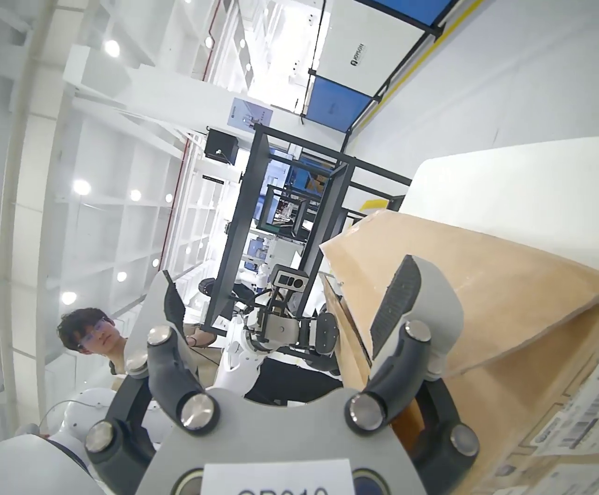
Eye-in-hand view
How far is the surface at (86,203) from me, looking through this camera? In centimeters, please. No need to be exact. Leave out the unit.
323

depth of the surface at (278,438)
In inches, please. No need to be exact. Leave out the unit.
2

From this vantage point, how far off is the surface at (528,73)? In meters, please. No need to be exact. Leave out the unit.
0.96

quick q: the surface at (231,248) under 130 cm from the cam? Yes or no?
Yes.

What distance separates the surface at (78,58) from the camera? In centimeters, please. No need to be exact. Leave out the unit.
230

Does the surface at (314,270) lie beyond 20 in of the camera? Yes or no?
Yes.

